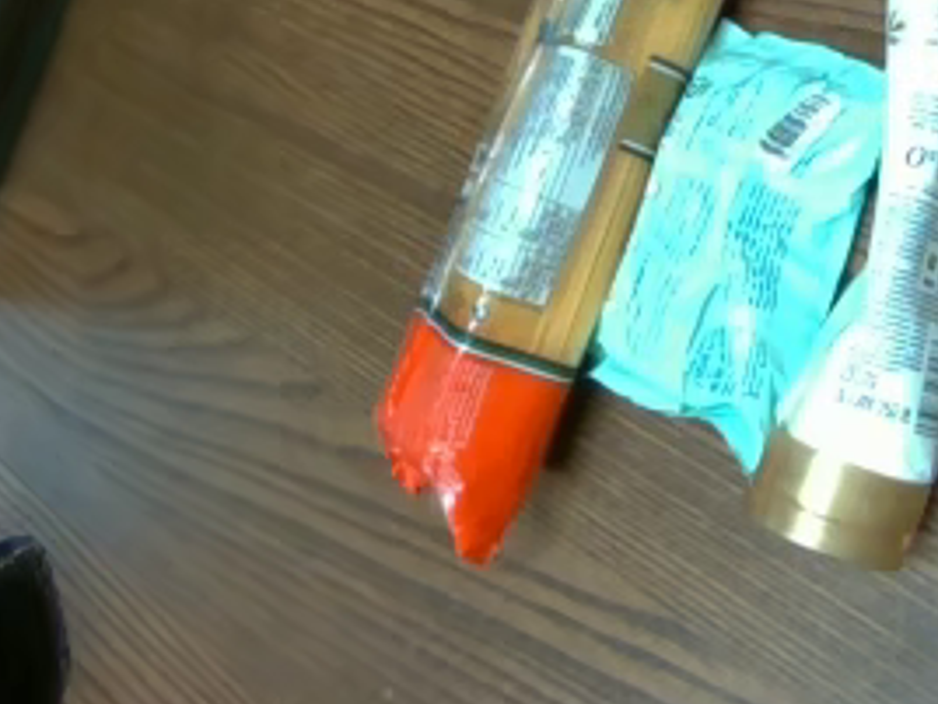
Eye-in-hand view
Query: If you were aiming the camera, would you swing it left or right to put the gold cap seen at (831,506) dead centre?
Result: right
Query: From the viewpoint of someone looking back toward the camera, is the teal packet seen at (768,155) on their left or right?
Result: left
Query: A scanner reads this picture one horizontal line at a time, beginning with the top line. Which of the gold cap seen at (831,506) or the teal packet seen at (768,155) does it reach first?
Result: the teal packet
